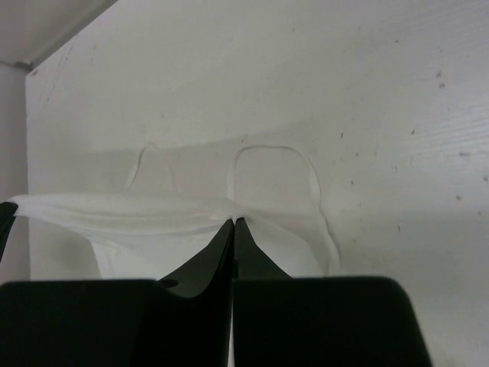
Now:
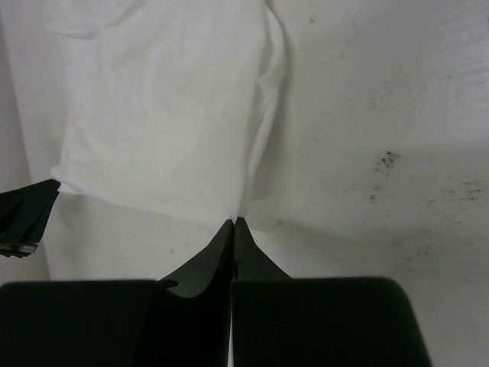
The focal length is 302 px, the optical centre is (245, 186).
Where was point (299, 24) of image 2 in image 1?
[345, 240]
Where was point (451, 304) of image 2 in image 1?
out of view
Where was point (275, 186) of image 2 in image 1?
hidden
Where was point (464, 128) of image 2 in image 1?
[442, 329]
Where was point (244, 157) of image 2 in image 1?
hidden
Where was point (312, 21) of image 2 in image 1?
[353, 241]
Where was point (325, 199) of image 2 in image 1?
hidden
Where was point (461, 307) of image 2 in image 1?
out of view
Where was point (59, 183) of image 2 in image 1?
hidden
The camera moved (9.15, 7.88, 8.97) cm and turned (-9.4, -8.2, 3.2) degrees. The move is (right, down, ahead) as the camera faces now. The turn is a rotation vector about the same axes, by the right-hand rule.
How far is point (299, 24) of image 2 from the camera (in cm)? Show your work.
Match in image 1: (345, 240)
Lens distortion: small
Corrected for the turn = (345, 240) rotated by (9.4, 8.2, -3.2) degrees = (396, 184)
Disparity in y = 184 - 24 = 160 px
Pixels from centre = 184 - 186 = -2 px
Depth = (focal length · move down - pixels from centre · move ahead) / disparity = (302 · 7.88 - (-2) · 8.97) / 160 = (2379.76 - (-17.94)) / 160 = 2397.7 / 160 = 15.0 cm
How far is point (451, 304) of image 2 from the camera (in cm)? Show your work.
Match in image 1: out of view, so can't triangulate
Depth ≈ 12.0 cm
